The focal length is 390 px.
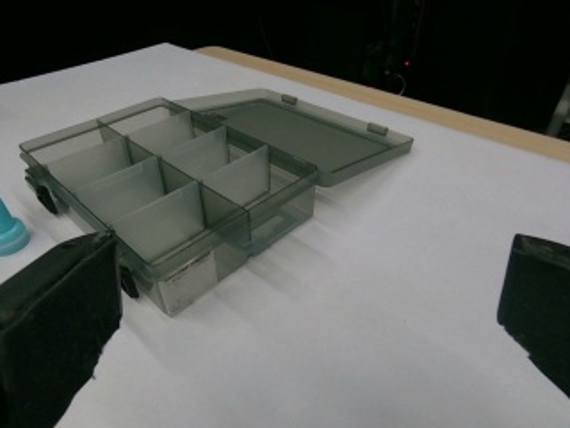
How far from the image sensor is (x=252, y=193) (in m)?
0.29

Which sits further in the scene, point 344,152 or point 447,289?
point 344,152

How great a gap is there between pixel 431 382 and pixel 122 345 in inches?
6.21

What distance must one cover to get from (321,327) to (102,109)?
38.5 cm

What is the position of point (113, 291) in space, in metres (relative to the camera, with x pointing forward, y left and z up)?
(0.081, 0.037, -0.017)

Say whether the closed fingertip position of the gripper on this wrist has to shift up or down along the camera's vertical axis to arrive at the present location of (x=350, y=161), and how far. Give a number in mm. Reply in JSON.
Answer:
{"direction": "up", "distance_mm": 52}

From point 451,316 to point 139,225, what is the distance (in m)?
0.19

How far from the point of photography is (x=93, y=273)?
7.4 cm

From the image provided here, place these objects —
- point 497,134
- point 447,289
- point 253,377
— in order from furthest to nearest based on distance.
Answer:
point 497,134 → point 447,289 → point 253,377

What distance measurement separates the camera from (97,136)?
33.1 centimetres

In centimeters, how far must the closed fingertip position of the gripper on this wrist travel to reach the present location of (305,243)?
15.4

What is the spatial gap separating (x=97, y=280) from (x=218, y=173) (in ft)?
0.62

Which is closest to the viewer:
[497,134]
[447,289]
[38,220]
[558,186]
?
[447,289]

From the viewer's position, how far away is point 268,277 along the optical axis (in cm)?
24.1

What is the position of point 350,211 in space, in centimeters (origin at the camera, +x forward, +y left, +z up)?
(29.3, -4.8, 0.2)

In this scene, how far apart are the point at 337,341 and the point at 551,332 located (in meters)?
0.14

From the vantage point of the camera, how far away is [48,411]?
0.06 m

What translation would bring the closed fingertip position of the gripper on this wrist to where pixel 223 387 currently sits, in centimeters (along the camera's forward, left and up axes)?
(7.2, 3.4, -7.7)

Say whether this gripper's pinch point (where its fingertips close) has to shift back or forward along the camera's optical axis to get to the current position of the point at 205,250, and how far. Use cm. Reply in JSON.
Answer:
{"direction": "forward", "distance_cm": 9.4}

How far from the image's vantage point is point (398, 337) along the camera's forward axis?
0.21 m

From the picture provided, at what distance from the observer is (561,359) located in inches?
2.90

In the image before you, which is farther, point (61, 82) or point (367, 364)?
point (61, 82)

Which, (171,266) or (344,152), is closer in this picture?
(171,266)

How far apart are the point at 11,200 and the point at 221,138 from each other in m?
0.18

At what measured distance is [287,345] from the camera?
0.20 meters

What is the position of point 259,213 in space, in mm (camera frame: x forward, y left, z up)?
(227, 15, 1)

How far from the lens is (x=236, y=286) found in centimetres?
23.5
